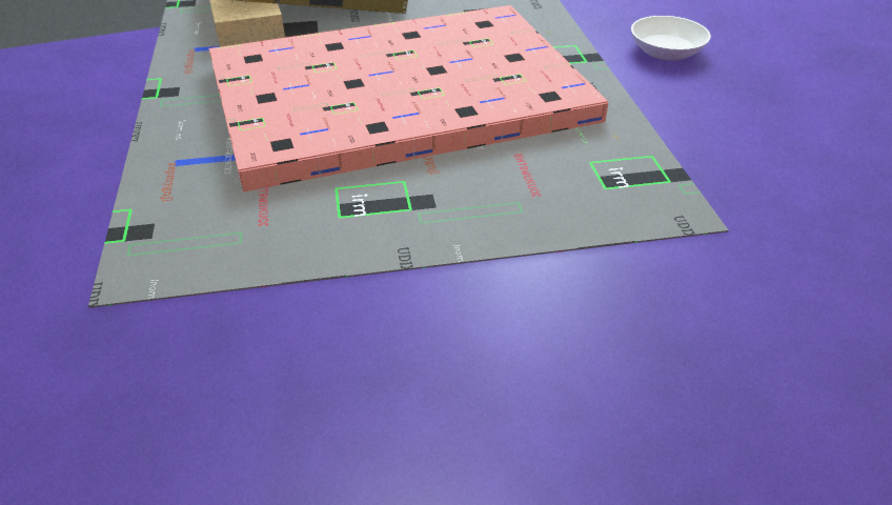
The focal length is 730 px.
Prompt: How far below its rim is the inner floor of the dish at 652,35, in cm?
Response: 1.2 centimeters

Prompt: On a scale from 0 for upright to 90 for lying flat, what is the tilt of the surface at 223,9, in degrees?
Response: 90°

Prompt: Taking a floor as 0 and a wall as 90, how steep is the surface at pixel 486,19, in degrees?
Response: 0°

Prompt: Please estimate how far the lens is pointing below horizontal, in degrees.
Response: 41°

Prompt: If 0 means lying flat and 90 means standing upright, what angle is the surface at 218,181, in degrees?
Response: 0°

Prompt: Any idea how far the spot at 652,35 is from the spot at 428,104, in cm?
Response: 22.4 centimeters

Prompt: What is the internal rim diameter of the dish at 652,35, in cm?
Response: 5.8 centimeters

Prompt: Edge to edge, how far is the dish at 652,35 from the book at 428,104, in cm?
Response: 7.0 centimeters

